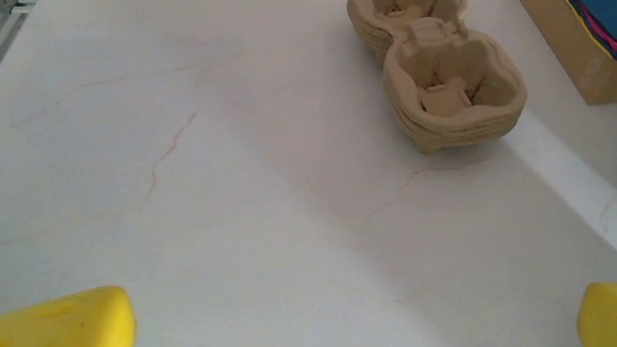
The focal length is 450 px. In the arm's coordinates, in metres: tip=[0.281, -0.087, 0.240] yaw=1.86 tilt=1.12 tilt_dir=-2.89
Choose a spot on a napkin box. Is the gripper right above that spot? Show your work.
Napkin box: pixel (574, 41)
Going straight down, the gripper lands: below the picture
Gap right in the picture ~ 0.232 m
Gap up in the picture ~ 0.316 m
Picture right, in the arm's axes = (cos(yaw), sin(yaw)) = (cos(1.86), sin(1.86)) = (-0.285, 0.958)
Picture up, in the arm's axes = (-sin(yaw), cos(yaw)) = (-0.958, -0.285)
Move = gap right * picture right + gap up * picture up = 0.232 * (-0.285, 0.958) + 0.316 * (-0.958, -0.285) = (-0.369, 0.132) m
Target = tip + move = (0.281, -0.087) + (-0.369, 0.132) = (-0.088, 0.045) m
Length of the move = sqrt((-0.369)**2 + 0.132**2) = 0.392 m
Lined up (within 0.02 m)? 0.392 >= 0.02, so no
